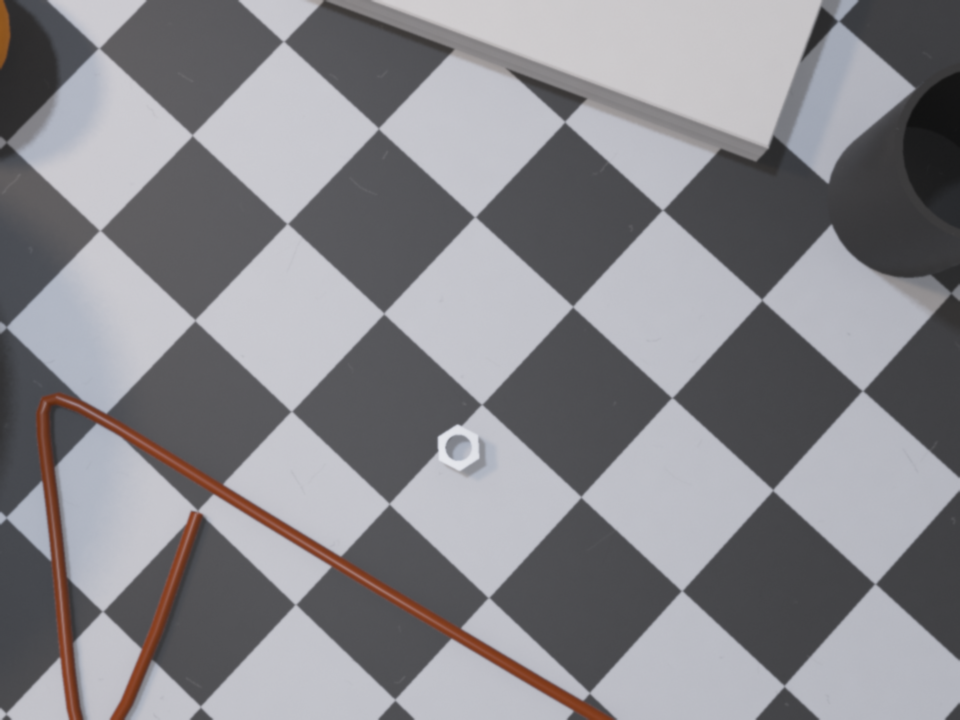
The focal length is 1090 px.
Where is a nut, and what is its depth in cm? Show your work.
Pixel: (444, 441)
Edge pixels: (439, 459), (477, 435)
Size in the image = √((477 − 439)² + (459 − 435)²) = 45 px
Physical size ≈ 1.8 cm
Distance = focal length × physical size ÷ size in the image = 1090 × 1.8 ÷ 45 = 43.6 cm
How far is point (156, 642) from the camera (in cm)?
43.8
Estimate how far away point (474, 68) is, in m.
0.462
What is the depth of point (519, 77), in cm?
46.1
